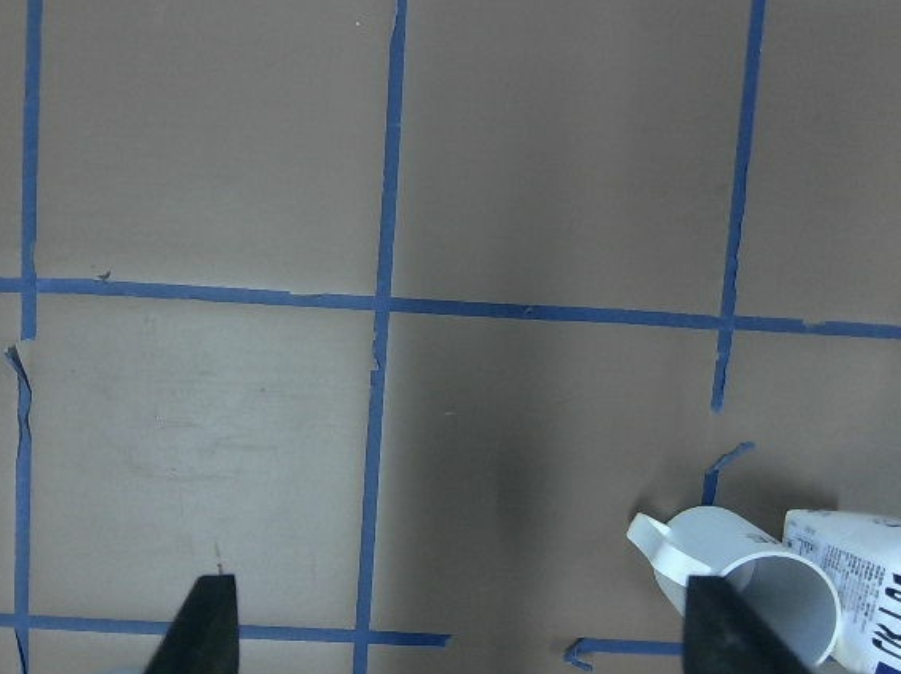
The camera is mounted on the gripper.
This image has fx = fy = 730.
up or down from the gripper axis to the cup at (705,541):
down
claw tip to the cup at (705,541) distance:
37 cm
